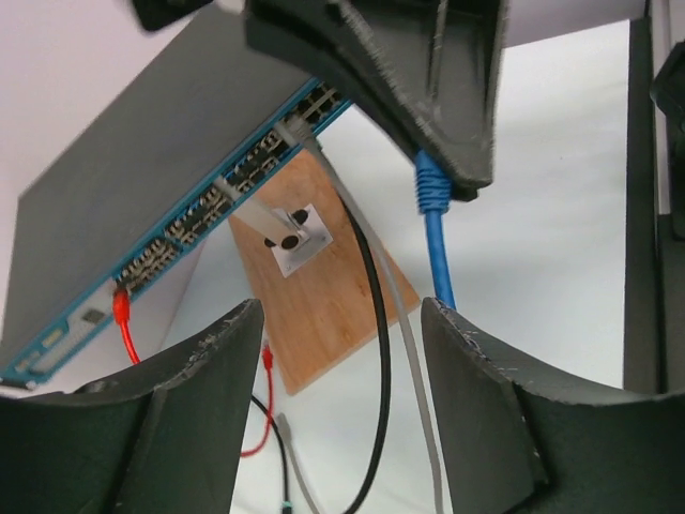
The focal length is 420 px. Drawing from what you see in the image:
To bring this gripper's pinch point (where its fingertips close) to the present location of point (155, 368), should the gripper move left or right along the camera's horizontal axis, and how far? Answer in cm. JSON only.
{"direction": "left", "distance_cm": 3.8}

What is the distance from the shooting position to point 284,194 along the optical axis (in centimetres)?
76.3

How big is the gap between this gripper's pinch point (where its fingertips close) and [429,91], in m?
0.087

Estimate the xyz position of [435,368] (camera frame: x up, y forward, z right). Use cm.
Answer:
(-3.4, 13.0, 2.8)

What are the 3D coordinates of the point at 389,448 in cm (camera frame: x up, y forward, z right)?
(-21.6, 47.9, 4.9)

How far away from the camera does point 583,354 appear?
425 mm

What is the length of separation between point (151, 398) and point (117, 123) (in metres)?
0.523

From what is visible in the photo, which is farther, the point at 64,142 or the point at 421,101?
the point at 64,142

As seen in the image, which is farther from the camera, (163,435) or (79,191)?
(79,191)

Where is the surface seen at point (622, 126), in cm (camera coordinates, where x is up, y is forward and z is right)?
(16.6, 51.7, 34.5)

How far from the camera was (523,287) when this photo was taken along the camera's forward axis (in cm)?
48.7

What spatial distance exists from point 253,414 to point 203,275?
1.005 ft

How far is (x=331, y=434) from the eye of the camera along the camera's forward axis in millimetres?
522

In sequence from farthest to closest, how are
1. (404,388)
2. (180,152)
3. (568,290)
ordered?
(404,388)
(568,290)
(180,152)

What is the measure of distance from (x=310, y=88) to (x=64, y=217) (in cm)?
32.0

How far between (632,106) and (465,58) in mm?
494

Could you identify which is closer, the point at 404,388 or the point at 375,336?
the point at 404,388

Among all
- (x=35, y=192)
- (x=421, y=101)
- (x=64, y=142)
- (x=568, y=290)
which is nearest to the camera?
(x=421, y=101)

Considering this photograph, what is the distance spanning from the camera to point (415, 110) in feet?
0.497

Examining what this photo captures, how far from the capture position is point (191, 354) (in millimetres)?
94

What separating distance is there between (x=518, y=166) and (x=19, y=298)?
0.606m

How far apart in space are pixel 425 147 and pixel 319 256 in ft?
1.654

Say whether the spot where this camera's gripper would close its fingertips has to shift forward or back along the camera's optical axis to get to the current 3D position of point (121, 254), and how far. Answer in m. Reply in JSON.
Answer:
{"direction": "forward", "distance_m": 0.205}

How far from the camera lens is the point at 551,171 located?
0.536 m

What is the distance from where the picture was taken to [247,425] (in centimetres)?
58.8

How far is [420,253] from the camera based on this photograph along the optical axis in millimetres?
577

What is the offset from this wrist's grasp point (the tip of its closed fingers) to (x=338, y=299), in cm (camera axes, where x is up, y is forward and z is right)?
(-3.8, 44.7, -0.9)
